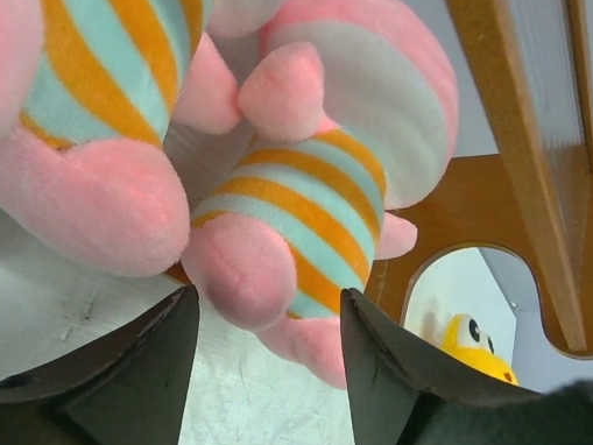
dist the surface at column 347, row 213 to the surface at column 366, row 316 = 6.8 centimetres.
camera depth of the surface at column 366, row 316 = 11.2 centimetres.
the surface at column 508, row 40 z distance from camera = 9.7 centimetres.
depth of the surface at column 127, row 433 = 8.0 centimetres.
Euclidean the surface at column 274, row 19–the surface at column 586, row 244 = 24.7 centimetres.
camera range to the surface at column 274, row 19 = 17.2 centimetres.
